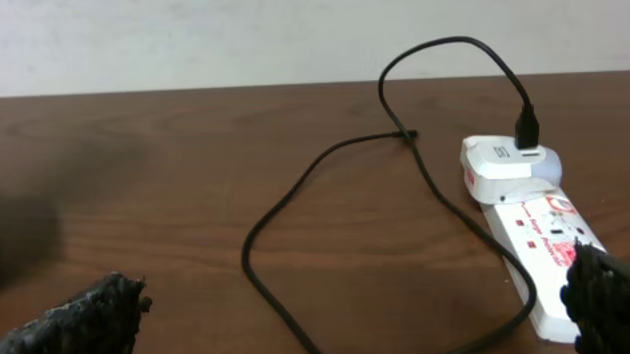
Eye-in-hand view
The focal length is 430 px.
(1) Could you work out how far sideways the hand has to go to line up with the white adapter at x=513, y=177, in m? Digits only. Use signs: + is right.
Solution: 0.132
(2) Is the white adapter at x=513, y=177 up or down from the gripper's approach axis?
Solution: down
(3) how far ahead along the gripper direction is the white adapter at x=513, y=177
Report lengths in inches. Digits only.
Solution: 8.4
